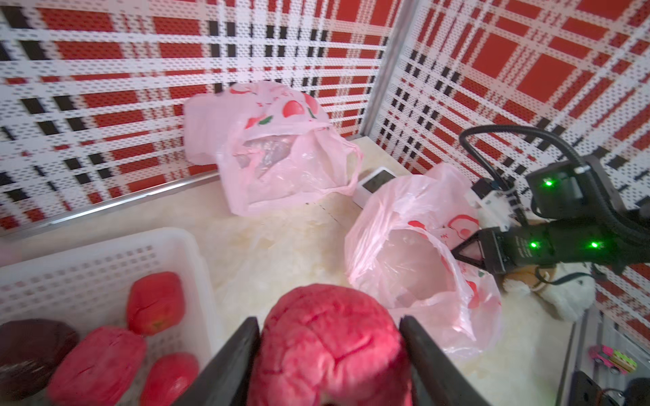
For the log: distance between the point at (158, 305) and the red apple at (327, 355) in cm? Spell it out. Answer: Thirty-two centimetres.
What's the range from the camera to the point at (158, 305) in cm? Spell it out. Answer: Twenty-nine centimetres.
Work out how far the point at (334, 24) is from the camera's viewpoint. Use cm. Spell it out. Answer: Fifty-three centimetres.
depth check: the red apple at (327, 355) vs the point at (542, 95), which is farther Answer: The point at (542, 95).
The white basket at (88, 266) — depth in cm? Spell it out. Answer: Twenty-seven centimetres.
Based on this photo, what's the distance between the point at (369, 169) and the white basket at (88, 266) in cm? Spell it out. Answer: Sixty-two centimetres.
